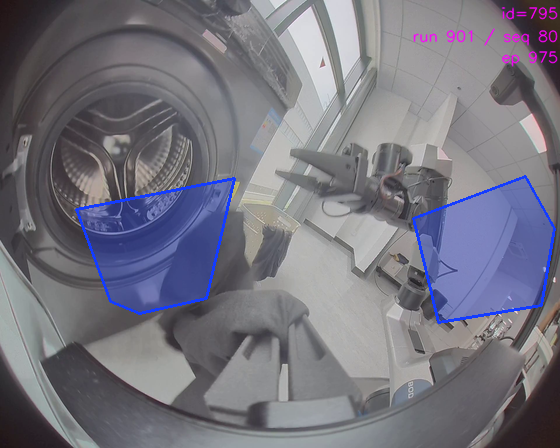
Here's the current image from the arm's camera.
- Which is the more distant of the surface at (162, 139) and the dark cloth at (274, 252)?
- the dark cloth at (274, 252)
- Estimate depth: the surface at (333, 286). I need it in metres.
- 1.22 meters
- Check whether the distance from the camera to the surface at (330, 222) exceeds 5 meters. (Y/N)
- N
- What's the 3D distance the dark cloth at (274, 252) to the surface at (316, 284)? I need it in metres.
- 0.62 meters
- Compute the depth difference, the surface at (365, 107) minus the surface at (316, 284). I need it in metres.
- 0.72 meters
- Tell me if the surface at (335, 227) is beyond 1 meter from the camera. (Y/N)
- Y
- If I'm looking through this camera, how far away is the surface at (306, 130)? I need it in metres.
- 1.68 meters
